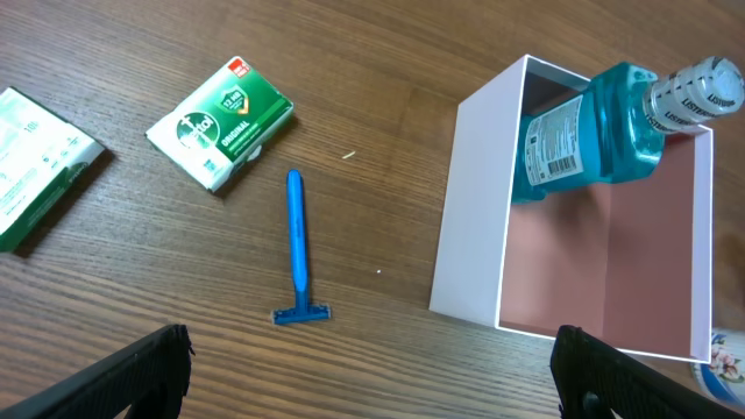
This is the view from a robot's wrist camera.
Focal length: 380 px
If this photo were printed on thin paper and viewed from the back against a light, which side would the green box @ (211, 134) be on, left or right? right
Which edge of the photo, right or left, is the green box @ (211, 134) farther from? right
